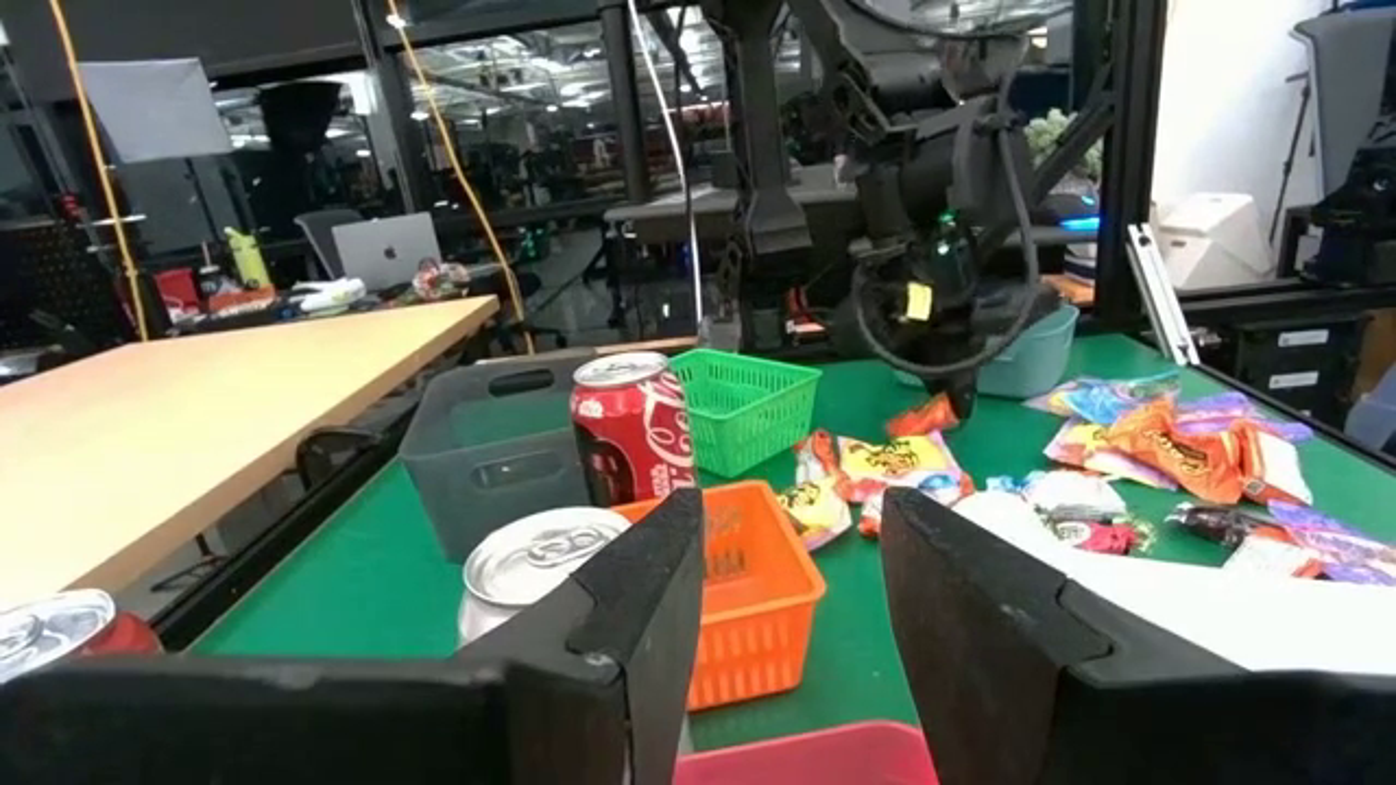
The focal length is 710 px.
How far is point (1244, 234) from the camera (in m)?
3.030
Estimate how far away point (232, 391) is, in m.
0.876
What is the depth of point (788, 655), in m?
0.304
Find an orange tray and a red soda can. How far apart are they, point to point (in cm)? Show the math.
Orange tray: at (764, 581), depth ≈ 37.5 cm
Red soda can: at (627, 393), depth ≈ 37.5 cm
Gap across the image ≈ 12.3 cm
Depth gap = 37.5 - 37.5 = 0.0 cm
Straight-line distance = sqrt(gap across the image^2 + depth gap^2) = sqrt(12.3^2 + 0.0^2) = 12.3 cm
